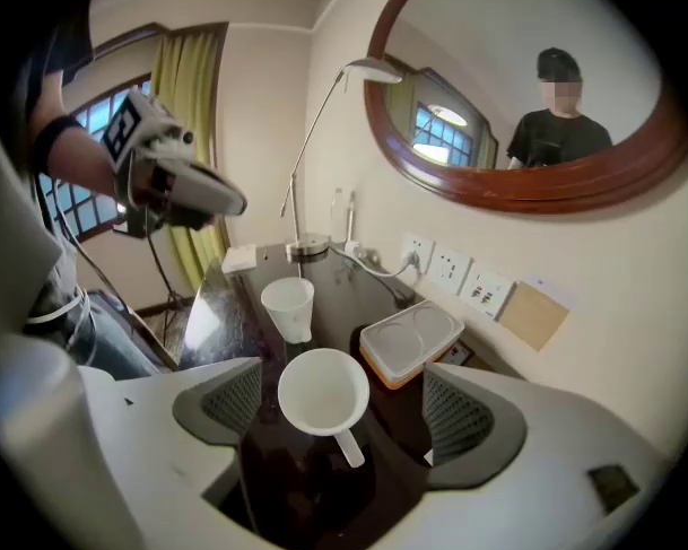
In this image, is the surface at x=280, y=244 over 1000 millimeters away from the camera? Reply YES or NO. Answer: NO
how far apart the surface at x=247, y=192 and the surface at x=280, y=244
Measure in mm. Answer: 630
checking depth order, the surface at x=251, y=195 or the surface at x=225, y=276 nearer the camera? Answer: surface at x=225, y=276
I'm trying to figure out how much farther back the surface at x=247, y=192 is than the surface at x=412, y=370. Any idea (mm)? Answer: 778
